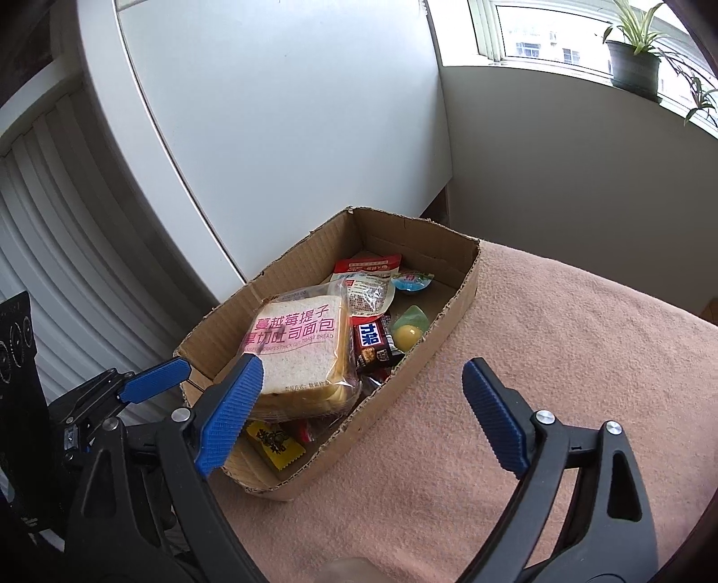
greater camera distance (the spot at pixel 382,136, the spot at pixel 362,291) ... the spot at pixel 382,136
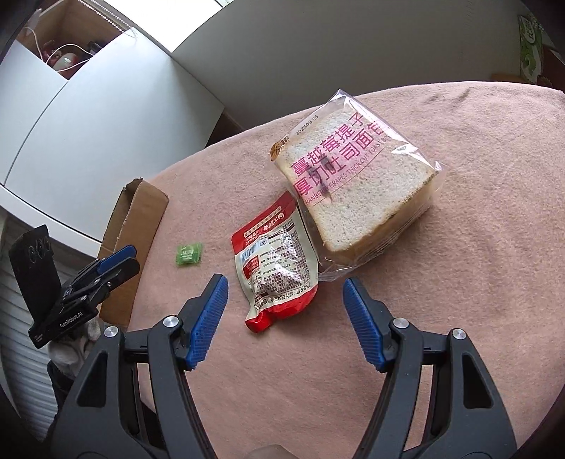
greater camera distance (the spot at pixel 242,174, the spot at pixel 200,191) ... the spot at pixel 200,191
